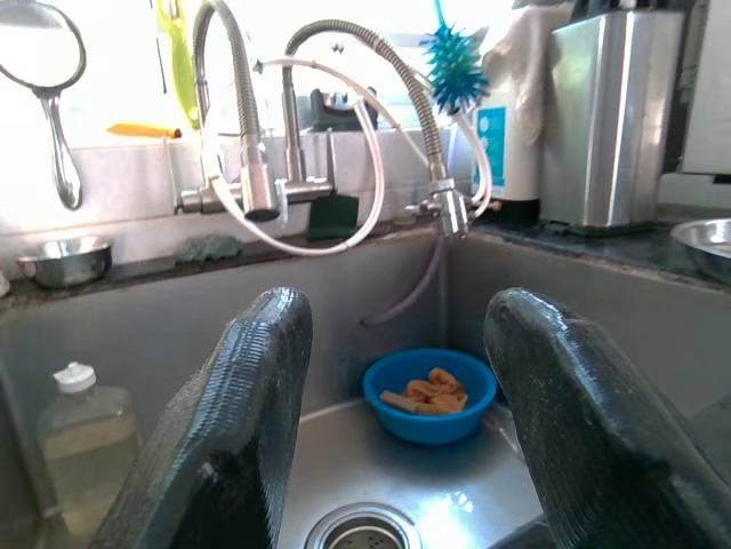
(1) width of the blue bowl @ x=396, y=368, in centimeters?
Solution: 15.0 centimeters
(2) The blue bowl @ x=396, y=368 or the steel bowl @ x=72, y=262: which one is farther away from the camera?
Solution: the blue bowl
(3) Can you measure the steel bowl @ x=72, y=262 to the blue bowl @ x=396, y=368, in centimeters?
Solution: 39.1 centimeters
